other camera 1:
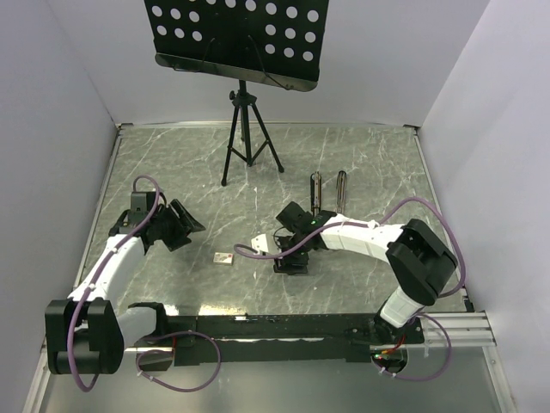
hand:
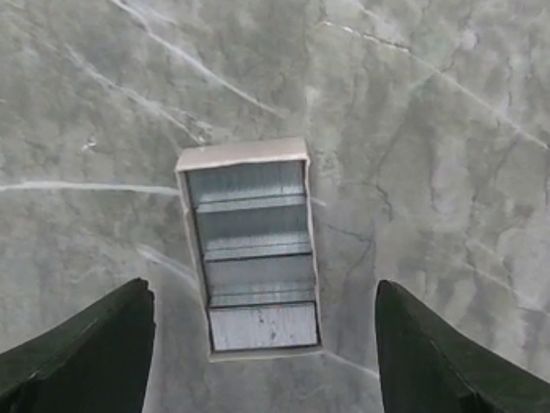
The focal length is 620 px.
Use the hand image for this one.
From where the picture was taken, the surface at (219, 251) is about 161 mm away.
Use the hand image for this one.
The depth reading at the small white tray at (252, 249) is 161 mm.
